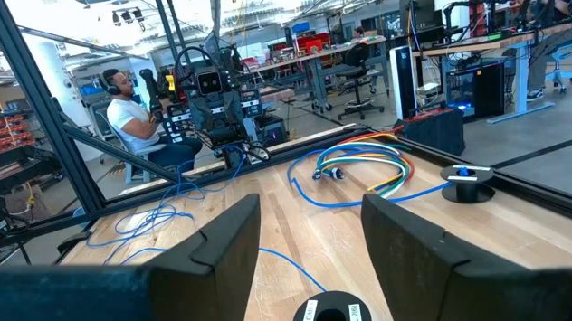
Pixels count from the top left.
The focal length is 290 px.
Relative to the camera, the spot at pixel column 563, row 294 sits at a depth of 3.7 cm.
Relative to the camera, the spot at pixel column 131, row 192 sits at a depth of 77.8 cm.
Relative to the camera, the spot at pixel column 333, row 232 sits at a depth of 42.1 cm.
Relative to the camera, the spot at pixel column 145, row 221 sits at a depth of 62.7 cm.
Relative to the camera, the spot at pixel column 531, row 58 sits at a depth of 266.3 cm.
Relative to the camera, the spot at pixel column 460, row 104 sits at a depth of 307.6 cm.
